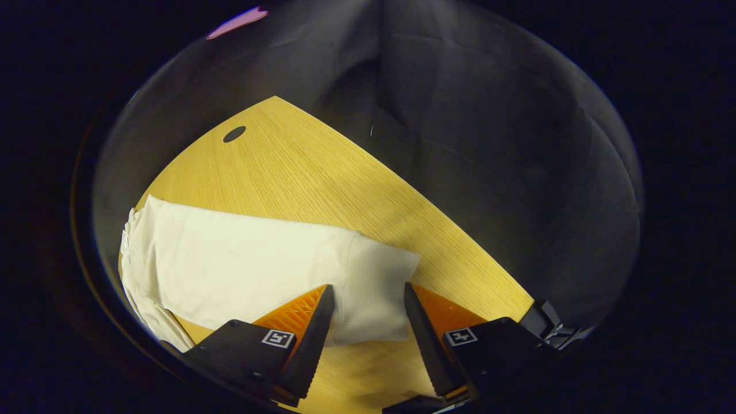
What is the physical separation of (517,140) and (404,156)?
42.5cm

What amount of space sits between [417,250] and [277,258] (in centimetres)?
12.7

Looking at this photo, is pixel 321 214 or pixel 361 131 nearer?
pixel 321 214

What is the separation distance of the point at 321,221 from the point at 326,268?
5.3 centimetres

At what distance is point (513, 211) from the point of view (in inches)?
16.54

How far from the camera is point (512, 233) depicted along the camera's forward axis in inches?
18.04

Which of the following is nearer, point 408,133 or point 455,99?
point 455,99

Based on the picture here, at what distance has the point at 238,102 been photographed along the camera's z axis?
333 millimetres

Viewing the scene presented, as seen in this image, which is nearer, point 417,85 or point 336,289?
point 336,289

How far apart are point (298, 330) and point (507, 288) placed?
17.9 centimetres

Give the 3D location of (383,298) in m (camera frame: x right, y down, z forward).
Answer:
(0.011, 0.075, 0.128)

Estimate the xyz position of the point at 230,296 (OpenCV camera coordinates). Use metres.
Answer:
(-0.139, 0.096, 0.124)

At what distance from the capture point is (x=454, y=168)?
513mm

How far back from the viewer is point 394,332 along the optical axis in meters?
0.11

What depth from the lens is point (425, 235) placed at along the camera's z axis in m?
0.16

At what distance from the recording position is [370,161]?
210 millimetres

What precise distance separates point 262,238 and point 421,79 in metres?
0.56

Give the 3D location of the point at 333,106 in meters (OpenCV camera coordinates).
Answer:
(-0.129, -0.430, 0.552)

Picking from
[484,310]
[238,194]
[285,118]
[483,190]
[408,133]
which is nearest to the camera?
[484,310]

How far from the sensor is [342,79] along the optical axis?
46.0 cm

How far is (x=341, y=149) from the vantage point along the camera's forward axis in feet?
0.74

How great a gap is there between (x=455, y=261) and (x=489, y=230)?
0.51 metres

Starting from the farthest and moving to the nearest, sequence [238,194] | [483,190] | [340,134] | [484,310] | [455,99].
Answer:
[483,190] → [455,99] → [340,134] → [238,194] → [484,310]
